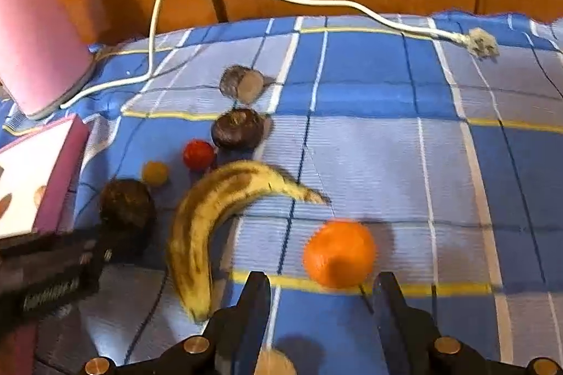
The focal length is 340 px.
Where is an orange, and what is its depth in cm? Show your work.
Location: (342, 252)
Edges: (302, 254), (376, 254)
Apparent size = 376 - 302 = 74 px
True size ≈ 4.0 cm
Depth = focal length × true size / apparent size = 340 × 4.0 / 74 = 18.4 cm
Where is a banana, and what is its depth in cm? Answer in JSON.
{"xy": [234, 185], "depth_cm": 22.7}
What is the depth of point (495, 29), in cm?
38.0
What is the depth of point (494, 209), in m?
0.218
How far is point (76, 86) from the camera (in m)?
0.377
